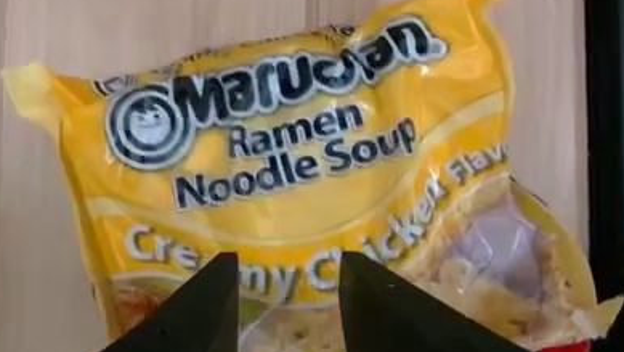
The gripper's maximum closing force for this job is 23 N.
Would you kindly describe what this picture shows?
A yellow packet of Maruchan Creamy Chicken flavor ramen noodle soup lies on a light wood-like surface, with two dark gripper fingers at the bottom of the view.

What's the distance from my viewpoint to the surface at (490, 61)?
Estimated at 14.6 cm.

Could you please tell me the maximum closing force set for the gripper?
The maximum closing force is 23 N.

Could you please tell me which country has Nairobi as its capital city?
Nairobi is the capital city of Kenya.

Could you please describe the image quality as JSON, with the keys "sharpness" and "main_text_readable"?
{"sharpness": "slightly soft", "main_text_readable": true}

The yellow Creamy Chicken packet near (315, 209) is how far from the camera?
13.3 cm, roughly.

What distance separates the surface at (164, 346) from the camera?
It's about 6.3 cm away.

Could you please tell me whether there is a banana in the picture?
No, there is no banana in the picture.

